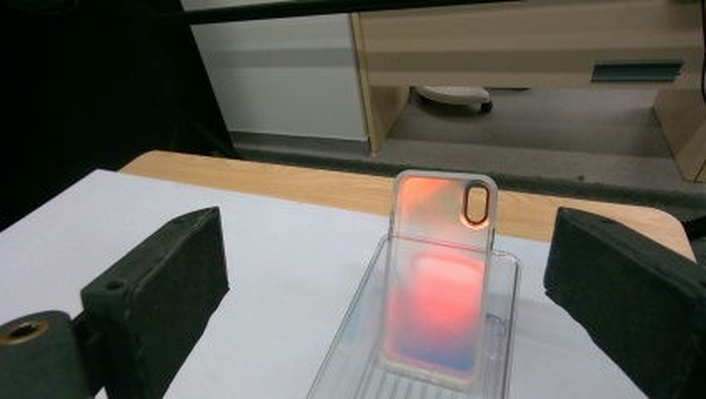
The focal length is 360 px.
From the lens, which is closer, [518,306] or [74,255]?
[518,306]

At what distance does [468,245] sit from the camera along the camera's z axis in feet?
0.84

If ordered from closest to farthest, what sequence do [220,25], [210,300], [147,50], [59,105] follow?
[210,300], [59,105], [147,50], [220,25]

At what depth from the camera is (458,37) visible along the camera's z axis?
123.3 cm

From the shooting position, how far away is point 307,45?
1441 millimetres

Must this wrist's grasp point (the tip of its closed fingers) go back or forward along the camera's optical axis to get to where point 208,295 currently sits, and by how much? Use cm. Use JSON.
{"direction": "back", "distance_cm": 3.3}

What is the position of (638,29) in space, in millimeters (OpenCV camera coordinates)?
(816, -484, 1023)

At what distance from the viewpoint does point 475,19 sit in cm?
117.5

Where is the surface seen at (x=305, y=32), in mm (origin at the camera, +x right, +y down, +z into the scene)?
(-182, -650, 1408)

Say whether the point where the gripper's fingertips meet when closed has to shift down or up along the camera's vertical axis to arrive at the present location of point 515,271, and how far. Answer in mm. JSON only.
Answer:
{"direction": "down", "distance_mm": 43}

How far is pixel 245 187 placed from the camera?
1.759 ft

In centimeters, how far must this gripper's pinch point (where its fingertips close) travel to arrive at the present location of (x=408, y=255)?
16.6

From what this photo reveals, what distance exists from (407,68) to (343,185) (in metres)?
1.03

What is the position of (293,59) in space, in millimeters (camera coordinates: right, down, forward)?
(-243, -583, 1505)

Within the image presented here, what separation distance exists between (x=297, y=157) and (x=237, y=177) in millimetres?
1236

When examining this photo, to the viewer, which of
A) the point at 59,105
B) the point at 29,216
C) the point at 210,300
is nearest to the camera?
the point at 210,300

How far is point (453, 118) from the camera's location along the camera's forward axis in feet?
6.01

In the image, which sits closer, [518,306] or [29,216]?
[518,306]

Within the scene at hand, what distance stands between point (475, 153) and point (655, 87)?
631 millimetres

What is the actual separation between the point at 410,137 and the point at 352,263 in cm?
147.2

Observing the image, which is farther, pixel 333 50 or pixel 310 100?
pixel 310 100

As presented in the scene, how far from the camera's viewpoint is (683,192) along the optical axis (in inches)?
48.31

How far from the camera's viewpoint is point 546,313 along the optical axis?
0.29m

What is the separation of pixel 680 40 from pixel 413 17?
76.6 cm

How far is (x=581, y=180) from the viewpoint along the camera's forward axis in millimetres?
1344

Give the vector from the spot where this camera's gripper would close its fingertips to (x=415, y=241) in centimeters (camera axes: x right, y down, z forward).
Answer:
(3.8, 2.6, 15.7)

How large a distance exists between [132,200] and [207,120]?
121.3 centimetres
